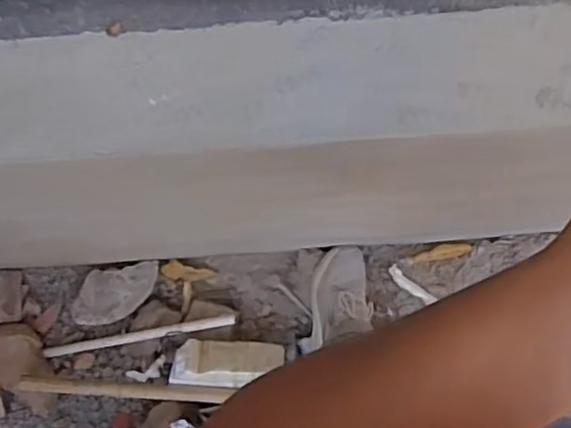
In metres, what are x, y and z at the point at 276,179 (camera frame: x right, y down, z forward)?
(-0.017, -0.066, 1.331)

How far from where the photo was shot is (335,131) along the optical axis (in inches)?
16.30

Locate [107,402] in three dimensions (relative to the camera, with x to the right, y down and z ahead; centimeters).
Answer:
(-38.2, 40.7, 144.5)

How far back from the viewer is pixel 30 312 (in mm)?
1415

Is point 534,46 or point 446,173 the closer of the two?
point 534,46

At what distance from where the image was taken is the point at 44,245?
144.8 cm

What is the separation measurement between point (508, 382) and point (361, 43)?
0.235 meters

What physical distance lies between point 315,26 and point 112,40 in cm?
12.5

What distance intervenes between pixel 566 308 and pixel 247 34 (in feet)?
0.866

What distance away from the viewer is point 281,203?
135.4 cm

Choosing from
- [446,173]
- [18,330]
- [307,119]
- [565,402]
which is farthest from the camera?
[18,330]

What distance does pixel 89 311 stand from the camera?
4.629 feet

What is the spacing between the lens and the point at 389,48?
42.7 cm

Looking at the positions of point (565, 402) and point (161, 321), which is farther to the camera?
point (161, 321)

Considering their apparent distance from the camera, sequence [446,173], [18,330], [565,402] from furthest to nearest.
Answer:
[18,330] > [446,173] > [565,402]

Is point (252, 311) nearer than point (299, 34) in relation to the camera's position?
No

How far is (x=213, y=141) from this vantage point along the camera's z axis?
424 mm

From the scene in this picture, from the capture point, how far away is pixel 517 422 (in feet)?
0.957

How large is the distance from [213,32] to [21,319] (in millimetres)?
1144

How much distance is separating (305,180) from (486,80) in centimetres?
89.6

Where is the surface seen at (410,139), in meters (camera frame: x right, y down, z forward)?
(0.076, -0.045, 0.417)

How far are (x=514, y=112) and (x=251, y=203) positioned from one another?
0.988 meters

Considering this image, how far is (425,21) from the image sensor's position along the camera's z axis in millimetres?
428
